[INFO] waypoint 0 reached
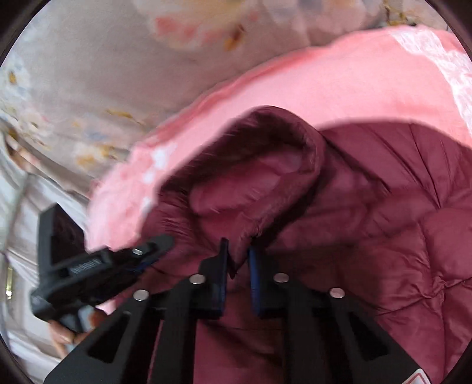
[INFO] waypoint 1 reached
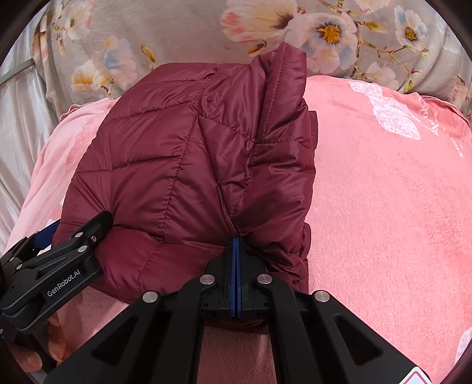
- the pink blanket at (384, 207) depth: 13.3 centimeters.
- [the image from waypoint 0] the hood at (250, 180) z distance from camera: 18.2 centimeters.
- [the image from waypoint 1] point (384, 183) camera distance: 15.1 centimeters.
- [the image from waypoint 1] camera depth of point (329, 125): 23.5 centimeters.
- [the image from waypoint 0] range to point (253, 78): 26.0 centimeters.
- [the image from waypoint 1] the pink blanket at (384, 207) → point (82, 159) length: 31.2 centimeters.
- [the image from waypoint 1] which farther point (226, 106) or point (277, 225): Point (226, 106).
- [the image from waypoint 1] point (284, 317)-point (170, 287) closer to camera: Point (284, 317).
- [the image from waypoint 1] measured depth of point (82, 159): 14.2 centimeters.
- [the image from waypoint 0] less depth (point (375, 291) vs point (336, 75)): Point (375, 291).
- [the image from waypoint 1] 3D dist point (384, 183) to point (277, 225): 15.3 centimeters.
